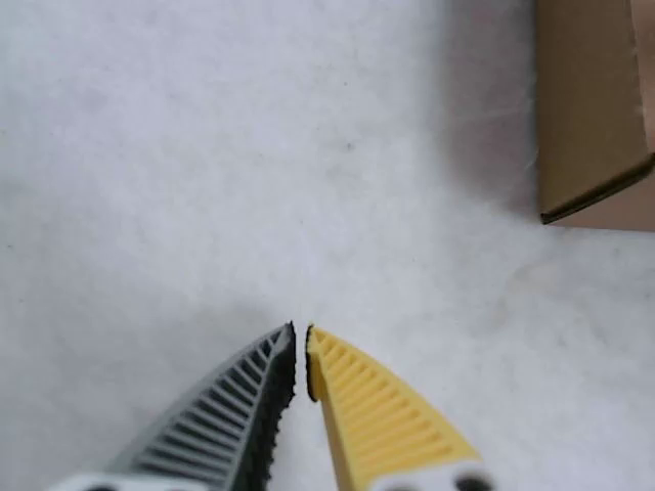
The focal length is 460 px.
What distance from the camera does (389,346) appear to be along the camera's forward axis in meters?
0.14

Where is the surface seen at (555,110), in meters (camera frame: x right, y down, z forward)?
(0.069, -0.037, 0.135)

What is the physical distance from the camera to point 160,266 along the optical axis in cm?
13.4

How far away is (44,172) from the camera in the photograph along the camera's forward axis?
5.49 inches

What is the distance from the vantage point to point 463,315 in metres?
0.14

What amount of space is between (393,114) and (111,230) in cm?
9.1

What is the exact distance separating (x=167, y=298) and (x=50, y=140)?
0.197 feet

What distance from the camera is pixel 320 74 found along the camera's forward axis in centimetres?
14.1

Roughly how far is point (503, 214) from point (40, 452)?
150 mm

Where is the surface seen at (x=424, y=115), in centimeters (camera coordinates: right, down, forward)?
(3.2, -3.8, 14.0)

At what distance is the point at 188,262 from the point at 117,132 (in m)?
0.05

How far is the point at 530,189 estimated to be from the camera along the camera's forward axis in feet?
0.47

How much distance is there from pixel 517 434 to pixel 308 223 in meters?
0.09

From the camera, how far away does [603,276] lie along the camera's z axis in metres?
0.14

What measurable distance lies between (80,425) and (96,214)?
0.199 ft

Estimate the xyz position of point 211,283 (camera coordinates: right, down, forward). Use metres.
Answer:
(-0.030, 0.012, 0.134)

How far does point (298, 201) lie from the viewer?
0.448ft

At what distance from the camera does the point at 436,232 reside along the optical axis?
0.450 ft
